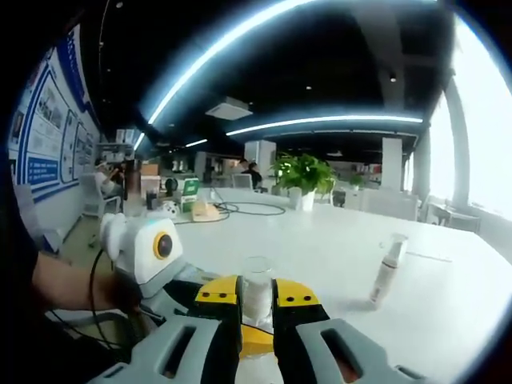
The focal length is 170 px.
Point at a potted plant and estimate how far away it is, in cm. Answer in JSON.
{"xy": [305, 175], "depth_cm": 84.2}
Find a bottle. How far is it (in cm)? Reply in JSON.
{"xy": [392, 260], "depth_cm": 17.4}
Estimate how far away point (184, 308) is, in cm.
11.5
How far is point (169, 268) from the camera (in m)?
0.144
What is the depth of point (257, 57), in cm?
192.6
